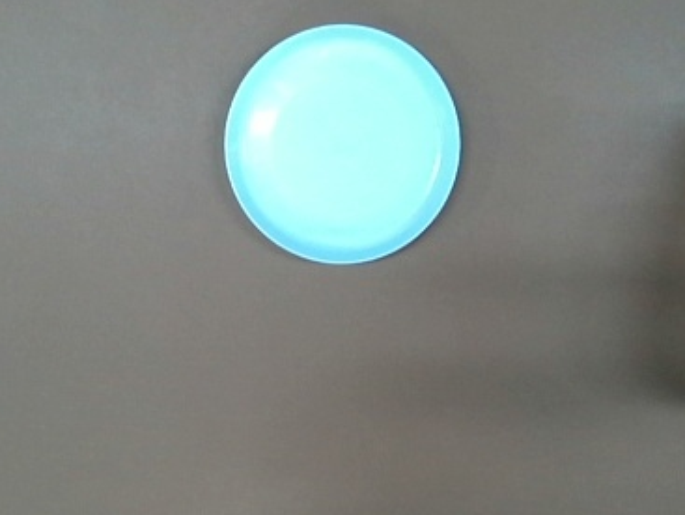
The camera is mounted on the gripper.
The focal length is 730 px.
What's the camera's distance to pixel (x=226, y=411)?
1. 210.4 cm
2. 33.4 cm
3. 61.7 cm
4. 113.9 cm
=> 3
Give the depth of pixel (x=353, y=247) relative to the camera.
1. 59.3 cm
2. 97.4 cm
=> 1
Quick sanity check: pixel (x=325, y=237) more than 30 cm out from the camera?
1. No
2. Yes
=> 2
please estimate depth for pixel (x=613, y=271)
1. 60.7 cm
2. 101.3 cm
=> 1
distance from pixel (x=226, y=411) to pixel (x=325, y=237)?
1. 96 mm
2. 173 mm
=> 2
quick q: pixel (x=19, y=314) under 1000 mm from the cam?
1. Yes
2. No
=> 1
